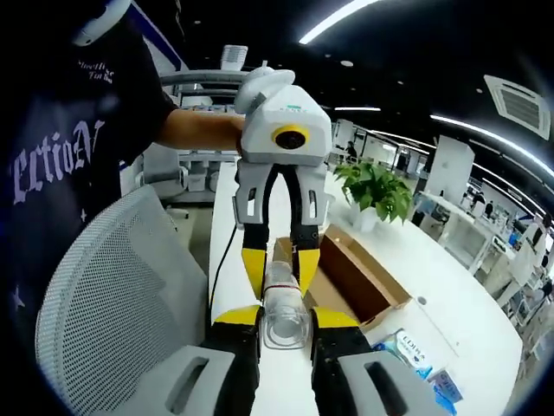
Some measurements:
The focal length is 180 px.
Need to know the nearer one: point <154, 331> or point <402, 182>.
Point <154, 331>
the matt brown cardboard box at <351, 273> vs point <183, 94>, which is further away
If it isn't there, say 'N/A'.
Point <183, 94>
